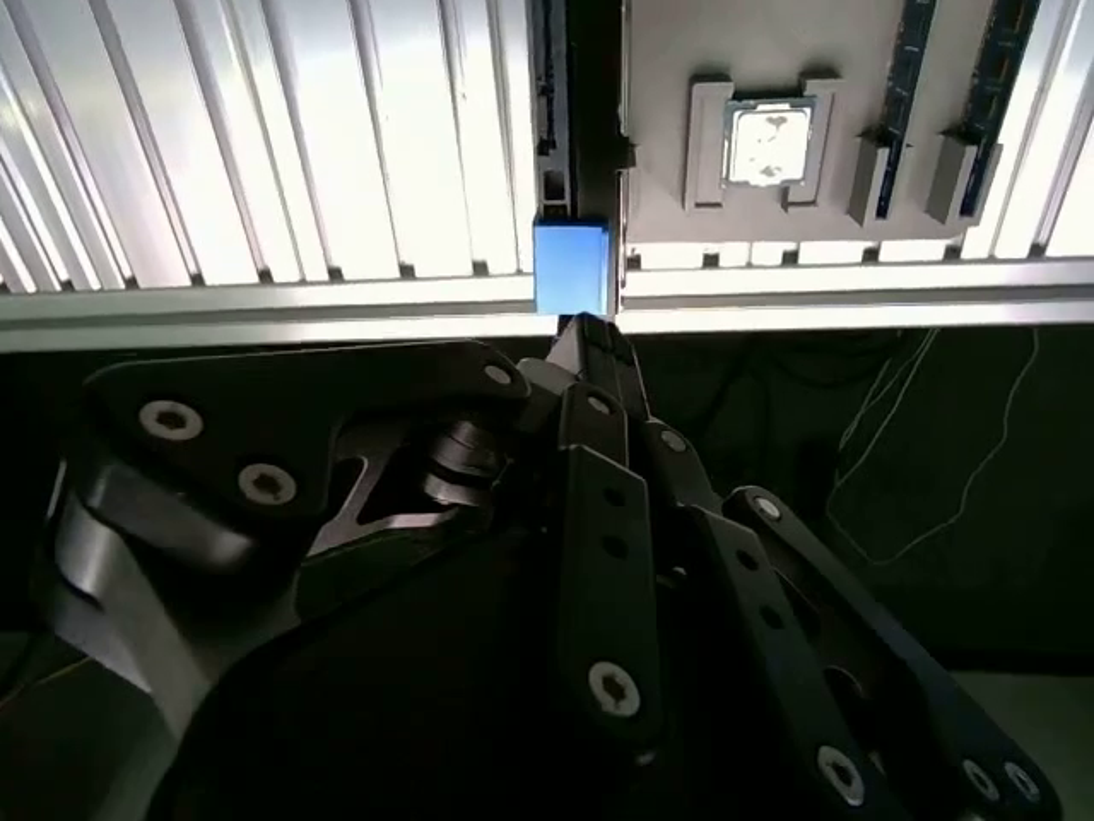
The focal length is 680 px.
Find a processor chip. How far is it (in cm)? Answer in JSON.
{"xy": [764, 132], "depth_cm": 29.2}
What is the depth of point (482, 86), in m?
0.309
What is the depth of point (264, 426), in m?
0.079
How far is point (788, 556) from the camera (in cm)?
11.2
